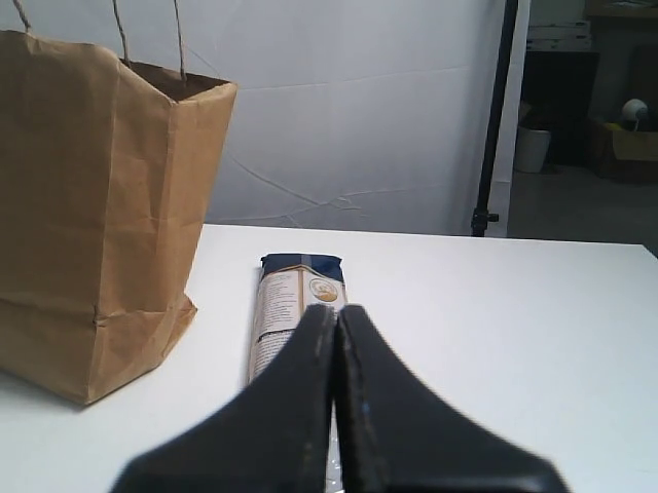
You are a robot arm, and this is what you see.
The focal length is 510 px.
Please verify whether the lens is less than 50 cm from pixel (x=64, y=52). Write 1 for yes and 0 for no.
1
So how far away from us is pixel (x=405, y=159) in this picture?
101.5 cm
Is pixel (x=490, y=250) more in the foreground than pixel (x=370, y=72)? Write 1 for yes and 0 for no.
1
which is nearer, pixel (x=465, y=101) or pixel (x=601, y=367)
Pixel (x=601, y=367)
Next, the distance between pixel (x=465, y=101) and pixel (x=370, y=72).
19.0 cm
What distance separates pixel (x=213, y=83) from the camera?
51.1 cm
